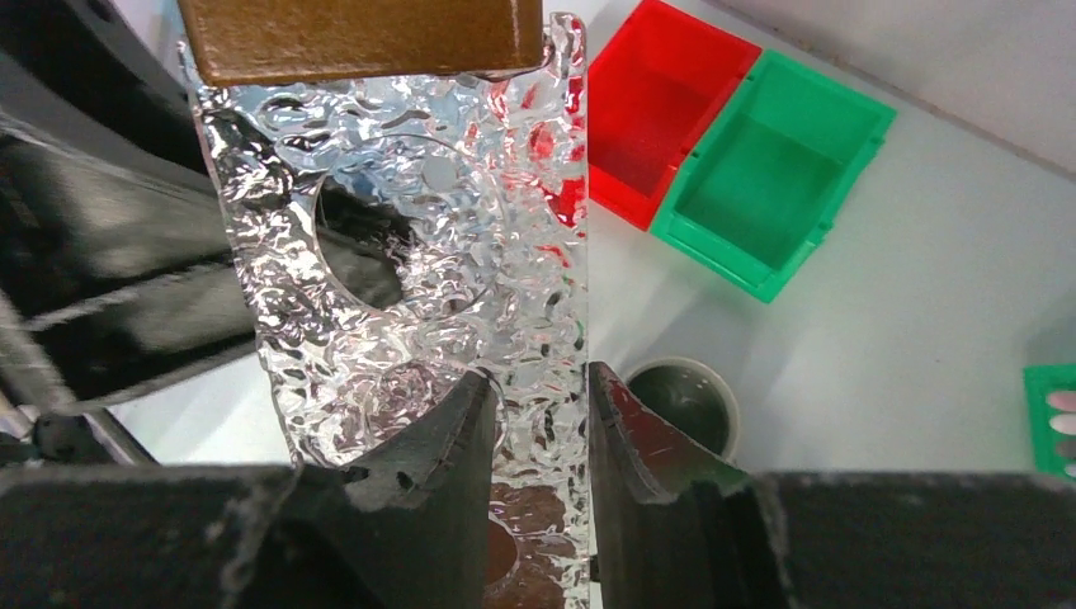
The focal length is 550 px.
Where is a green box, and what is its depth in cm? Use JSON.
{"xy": [786, 149], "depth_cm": 51.4}
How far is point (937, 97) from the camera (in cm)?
52.0
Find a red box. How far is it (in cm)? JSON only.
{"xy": [670, 66], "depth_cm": 53.6}
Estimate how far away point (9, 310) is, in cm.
11.9
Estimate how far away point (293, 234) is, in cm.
12.5
